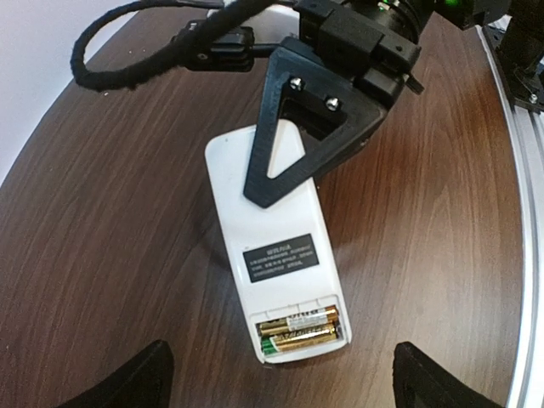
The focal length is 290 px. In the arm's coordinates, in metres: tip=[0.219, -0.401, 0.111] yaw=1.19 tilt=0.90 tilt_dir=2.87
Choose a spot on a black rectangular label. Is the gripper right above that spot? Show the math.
Black rectangular label: at (291, 255)
Going straight down, the gripper lands at: (295, 355)
Offset right in the picture ≈ 0.000 m
Offset up in the picture ≈ 0.052 m
Picture right, in the arm's axes = (cos(yaw), sin(yaw)) = (cos(1.19), sin(1.19)) = (0.372, 0.928)
Picture up, in the arm's axes = (-sin(yaw), cos(yaw)) = (-0.928, 0.372)
Move = offset right × picture right + offset up × picture up = 0.000 × (0.372, 0.928) + 0.052 × (-0.928, 0.372) = (-0.048, 0.019) m
Target = tip + move = (0.219, -0.401) + (-0.048, 0.019) = (0.171, -0.382) m
Distance to move = √((-0.048)² + 0.019²) = 0.052 m
Lined up (within 0.02 m)? 0.052 ≥ 0.02, so no
